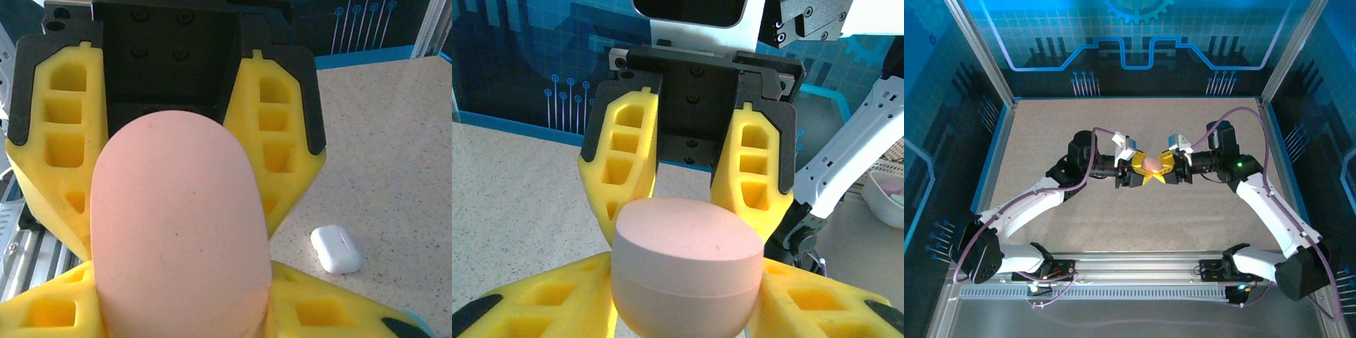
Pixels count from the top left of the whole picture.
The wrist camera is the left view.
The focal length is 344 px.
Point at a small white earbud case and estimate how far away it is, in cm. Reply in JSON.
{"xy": [335, 248], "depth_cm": 38.8}
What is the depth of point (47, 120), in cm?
10.0
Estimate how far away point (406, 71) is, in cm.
68.2
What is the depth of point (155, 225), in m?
0.076
